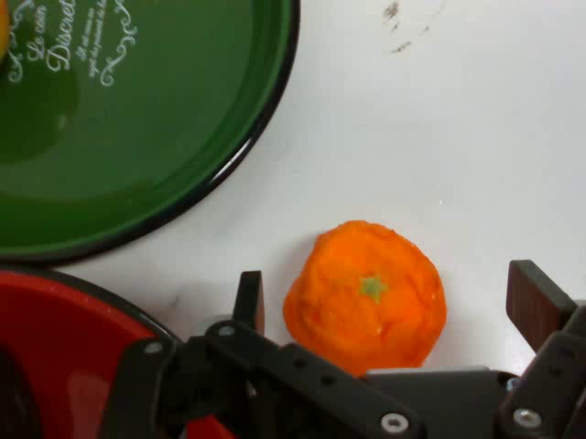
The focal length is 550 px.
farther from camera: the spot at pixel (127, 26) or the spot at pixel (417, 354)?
the spot at pixel (127, 26)
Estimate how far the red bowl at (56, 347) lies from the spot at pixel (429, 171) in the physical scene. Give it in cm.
roughly 16.8cm
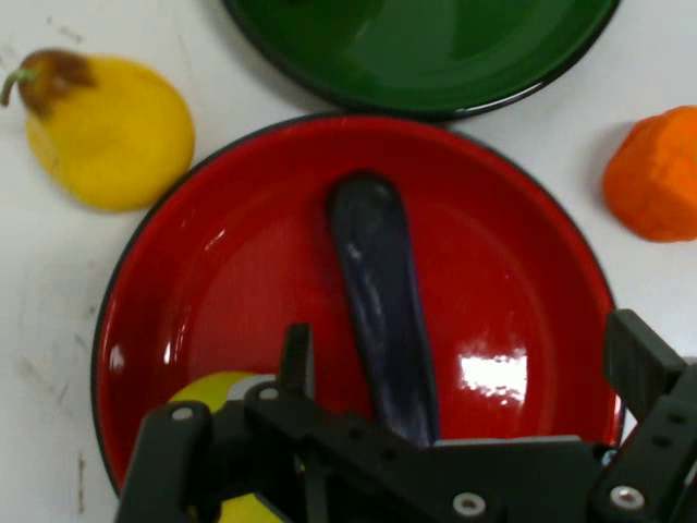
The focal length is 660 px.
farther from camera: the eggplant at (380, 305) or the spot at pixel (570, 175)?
the spot at pixel (570, 175)
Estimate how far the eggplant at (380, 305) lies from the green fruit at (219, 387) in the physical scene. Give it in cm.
roughly 7.9cm
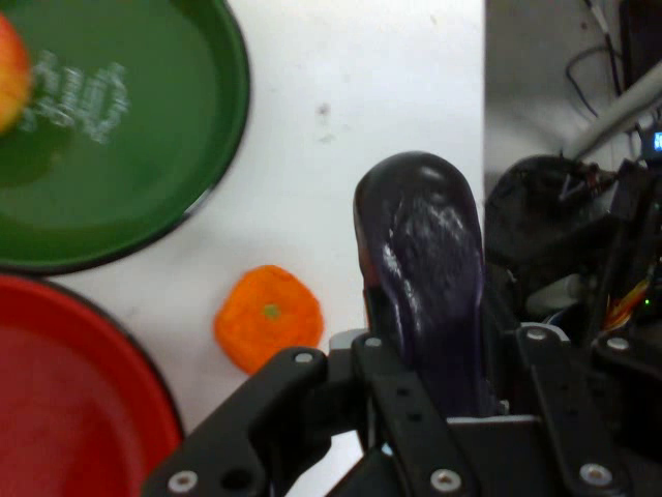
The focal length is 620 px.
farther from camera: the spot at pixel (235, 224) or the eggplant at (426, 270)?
the spot at pixel (235, 224)
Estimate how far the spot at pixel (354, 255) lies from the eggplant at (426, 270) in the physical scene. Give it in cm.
roughly 19.7cm
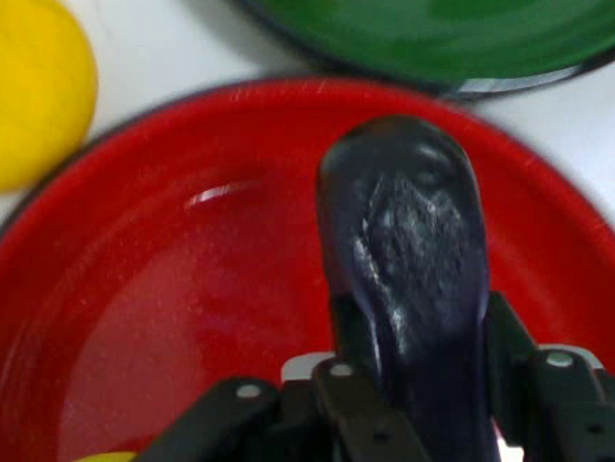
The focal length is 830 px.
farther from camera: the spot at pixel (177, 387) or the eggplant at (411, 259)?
the spot at pixel (177, 387)
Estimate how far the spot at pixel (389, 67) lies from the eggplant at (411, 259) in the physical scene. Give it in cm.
roughly 11.9cm
